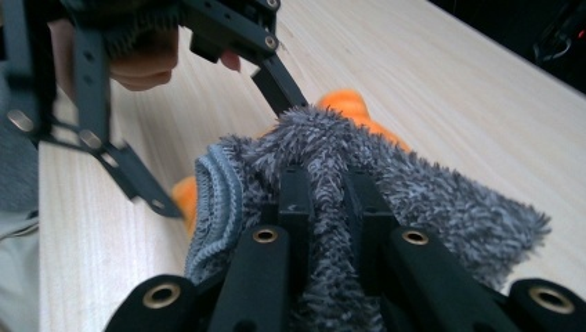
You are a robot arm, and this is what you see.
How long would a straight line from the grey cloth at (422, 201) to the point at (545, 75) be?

47.3 centimetres

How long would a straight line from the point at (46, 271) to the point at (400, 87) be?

36.4 centimetres

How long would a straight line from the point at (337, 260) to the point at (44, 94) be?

12.3 centimetres

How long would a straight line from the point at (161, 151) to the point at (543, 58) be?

191.4 centimetres

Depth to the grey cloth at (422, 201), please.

9.8 centimetres

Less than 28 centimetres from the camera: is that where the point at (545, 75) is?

no

